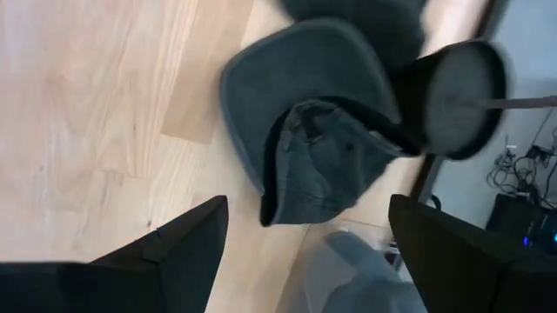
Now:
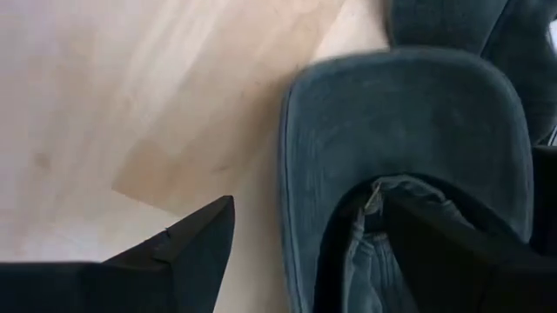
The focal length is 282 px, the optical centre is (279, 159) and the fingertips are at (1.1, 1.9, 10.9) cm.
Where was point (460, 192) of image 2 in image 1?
[348, 100]
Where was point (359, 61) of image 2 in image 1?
[266, 41]
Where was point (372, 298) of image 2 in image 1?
[312, 172]
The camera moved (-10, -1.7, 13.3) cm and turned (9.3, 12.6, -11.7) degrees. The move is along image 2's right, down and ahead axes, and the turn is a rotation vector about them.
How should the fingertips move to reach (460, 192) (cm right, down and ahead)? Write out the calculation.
Match in image 1: (348, 100)
Lens distortion: small
With the camera's turn undone = (348, 100) rotated by (-9.3, -12.6, 11.7) degrees = (290, 156)
Parallax in x = 290 - 460 = -170 px
Pixels from centre = 290 - 279 = 11 px
Depth = (focal length * move right - pixels from centre * move ahead) / parallax = (282 * (-10) - 11 * 13.3) / (-170) = (-2820 - 146.3) / (-170) = -2966.3 / (-170) = 17.4 cm
Right of the camera ≈ 11.3 cm
Down from the camera ≈ 2.1 cm
From the fingertips = (right, down, depth) - fingertips = (11.3, 2.1, 17.4) - (1.1, 1.9, 10.9) = (10.2, 0.2, 6.5) cm
Would the fingertips close on that exact spot? no
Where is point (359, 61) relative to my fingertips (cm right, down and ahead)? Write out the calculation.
Match in image 1: (266, 41)
Lens distortion: small
With the camera's turn undone = (266, 41) rotated by (-9.3, -12.6, 11.7) degrees = (224, 83)
Parallax in x = 224 - 359 = -135 px
Pixels from centre = 224 - 279 = -55 px
Depth = (focal length * move right - pixels from centre * move ahead) / parallax = (282 * (-10) - (-55) * 13.3) / (-135) = (-2820 - (-731.5)) / (-135) = -2088.5 / (-135) = 15.5 cm
Right of the camera = (x - centre x) * depth / focal length = (359 - 279) * 15.5 / 282 = 4.4 cm
Down from the camera = (y - centre y) * depth / focal length = (61 - 159) * 15.5 / 282 = -5.4 cm
From the fingertips = (right, down, depth) - fingertips = (4.4, -5.4, 15.5) - (1.1, 1.9, 10.9) = (3.3, -7.3, 4.6) cm
Would the fingertips close on that exact spot? no
